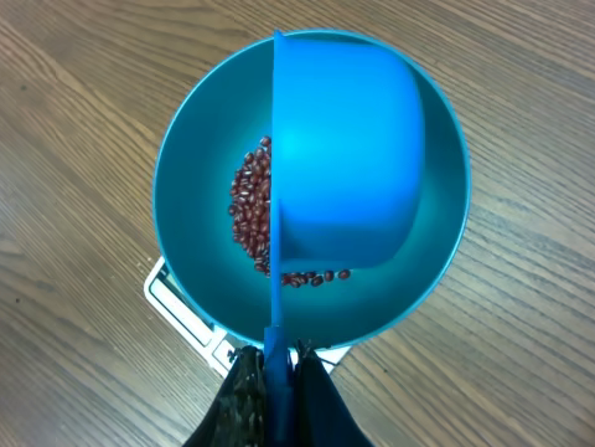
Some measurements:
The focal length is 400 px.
Input: For this image, is the point at (513,342) less than 400 mm away from the camera?
a. Yes
b. No
Output: a
Input: Report the depth value at the point at (560,113).
a. 177 mm
b. 274 mm
Output: b
Input: Would you say the point at (44,399) is behind the point at (419,251), depth-wise, from the camera's view?
a. No
b. Yes
Output: b
Input: How much further from the lens than the point at (172,301) is the point at (29,251)?
a. 102 mm
b. 294 mm
c. 173 mm
d. 60 mm
Output: d
Input: Where along the depth axis is the point at (114,231), counting from the camera?
a. 348 mm
b. 175 mm
Output: a
